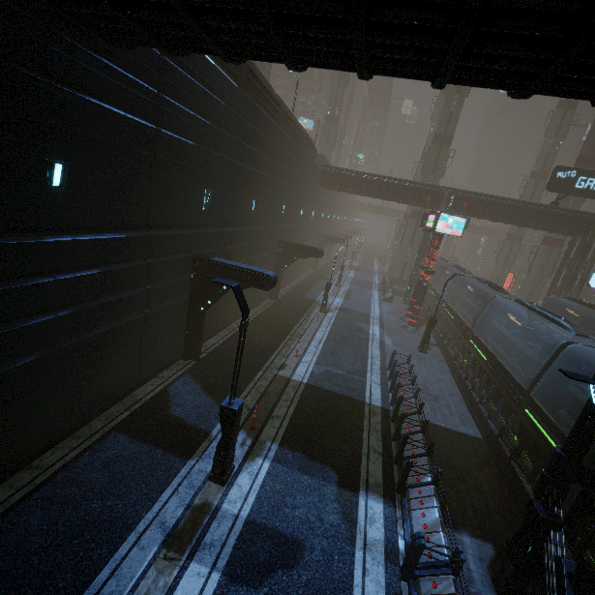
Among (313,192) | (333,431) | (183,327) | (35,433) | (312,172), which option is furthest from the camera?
(313,192)

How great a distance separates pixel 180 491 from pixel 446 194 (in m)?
32.3

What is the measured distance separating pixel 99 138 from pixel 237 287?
507 centimetres

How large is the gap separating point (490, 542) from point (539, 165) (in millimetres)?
52913

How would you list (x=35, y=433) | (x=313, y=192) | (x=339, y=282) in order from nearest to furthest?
(x=35, y=433), (x=313, y=192), (x=339, y=282)

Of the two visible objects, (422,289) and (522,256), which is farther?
(522,256)

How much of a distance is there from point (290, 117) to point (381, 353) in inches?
666

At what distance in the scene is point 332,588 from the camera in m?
6.69

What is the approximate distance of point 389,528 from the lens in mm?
8302

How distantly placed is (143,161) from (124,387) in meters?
7.75

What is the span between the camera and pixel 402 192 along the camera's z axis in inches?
1210

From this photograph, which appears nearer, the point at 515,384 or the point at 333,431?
the point at 333,431

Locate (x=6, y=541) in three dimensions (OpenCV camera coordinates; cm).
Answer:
(-603, 505, 632)

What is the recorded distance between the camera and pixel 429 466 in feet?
32.1

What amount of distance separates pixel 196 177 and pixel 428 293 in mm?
32683

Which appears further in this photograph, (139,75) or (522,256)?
(522,256)

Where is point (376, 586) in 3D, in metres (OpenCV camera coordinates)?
(1.78, 6.51, 6.90)

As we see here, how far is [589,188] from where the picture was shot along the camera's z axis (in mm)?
25296

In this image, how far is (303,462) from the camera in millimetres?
9864

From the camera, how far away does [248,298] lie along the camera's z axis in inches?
847

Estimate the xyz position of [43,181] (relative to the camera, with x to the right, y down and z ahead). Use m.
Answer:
(-5.57, -2.54, 6.77)

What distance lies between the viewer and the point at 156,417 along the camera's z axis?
1047 cm

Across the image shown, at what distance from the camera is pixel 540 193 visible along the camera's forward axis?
4525 centimetres
